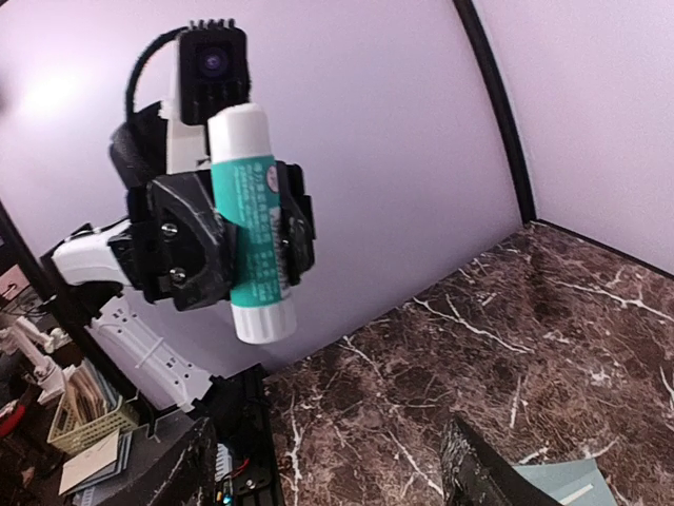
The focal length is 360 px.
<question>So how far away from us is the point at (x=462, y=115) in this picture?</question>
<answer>68.0 cm</answer>
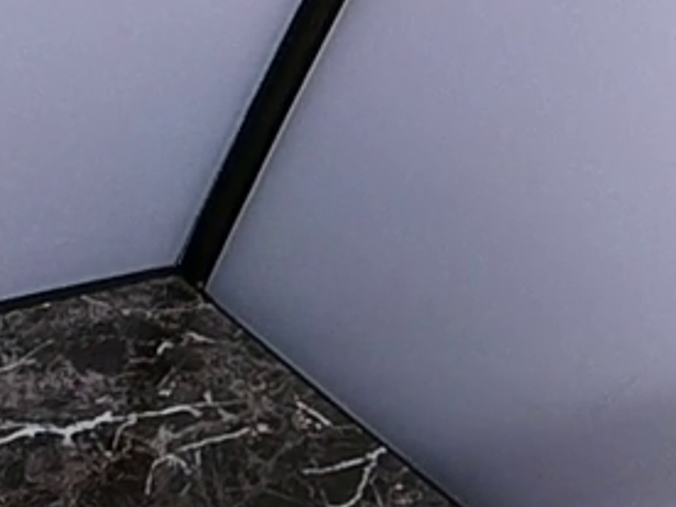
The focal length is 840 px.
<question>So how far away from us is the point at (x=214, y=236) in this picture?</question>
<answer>95.7 cm</answer>
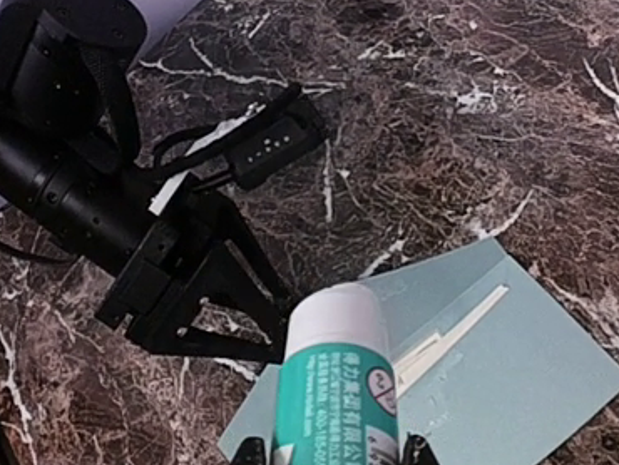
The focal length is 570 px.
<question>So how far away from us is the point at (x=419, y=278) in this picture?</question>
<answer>36.2 cm</answer>
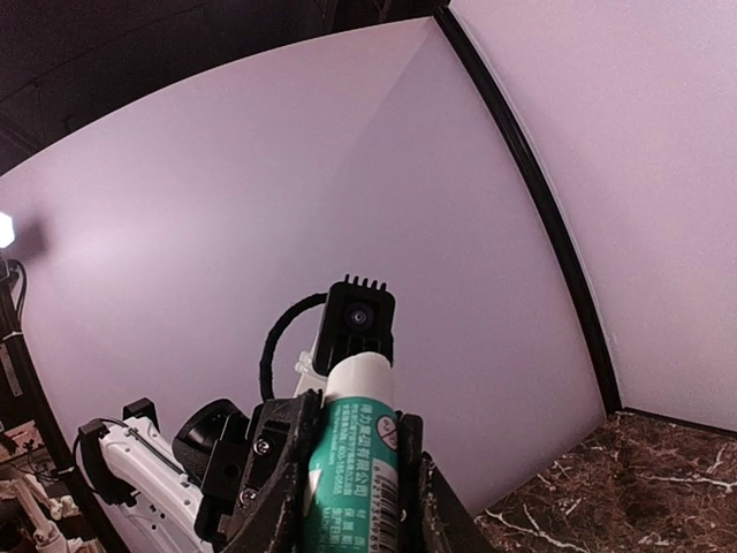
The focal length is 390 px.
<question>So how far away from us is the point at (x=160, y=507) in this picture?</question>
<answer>28.9 cm</answer>
